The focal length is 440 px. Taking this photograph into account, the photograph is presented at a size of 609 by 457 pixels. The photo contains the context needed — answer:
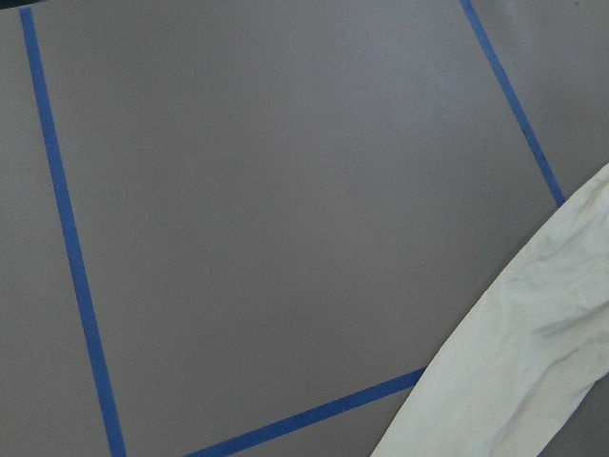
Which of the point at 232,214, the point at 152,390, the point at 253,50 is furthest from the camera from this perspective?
the point at 253,50

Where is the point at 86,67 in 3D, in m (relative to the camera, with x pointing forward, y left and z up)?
(0.373, 0.185, 0.138)

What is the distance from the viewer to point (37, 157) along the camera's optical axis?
1.144 ft

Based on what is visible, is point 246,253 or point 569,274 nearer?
point 246,253

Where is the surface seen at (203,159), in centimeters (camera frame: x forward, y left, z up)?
(36.3, 8.4, 5.9)

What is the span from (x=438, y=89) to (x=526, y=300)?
200 millimetres

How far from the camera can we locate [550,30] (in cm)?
43.8

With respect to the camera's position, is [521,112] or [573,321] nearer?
[573,321]

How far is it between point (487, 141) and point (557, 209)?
85mm

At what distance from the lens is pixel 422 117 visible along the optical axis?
1.300 feet

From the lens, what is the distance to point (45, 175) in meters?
0.346

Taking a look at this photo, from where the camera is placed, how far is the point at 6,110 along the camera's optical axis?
35.5 cm

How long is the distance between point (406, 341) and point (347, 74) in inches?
9.32

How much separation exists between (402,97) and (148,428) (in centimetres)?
33.7

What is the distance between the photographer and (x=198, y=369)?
0.322 metres

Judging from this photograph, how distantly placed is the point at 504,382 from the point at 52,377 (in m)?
0.330

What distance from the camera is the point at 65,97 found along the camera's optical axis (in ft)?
1.193

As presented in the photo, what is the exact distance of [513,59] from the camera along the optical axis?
424 millimetres

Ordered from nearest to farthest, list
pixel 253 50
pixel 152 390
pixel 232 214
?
pixel 152 390
pixel 232 214
pixel 253 50

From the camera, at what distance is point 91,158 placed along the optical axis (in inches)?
13.91

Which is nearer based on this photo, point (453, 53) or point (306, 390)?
point (306, 390)

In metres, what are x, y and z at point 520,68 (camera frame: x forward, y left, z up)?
(0.422, -0.205, 0.156)

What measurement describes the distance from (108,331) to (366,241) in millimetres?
208
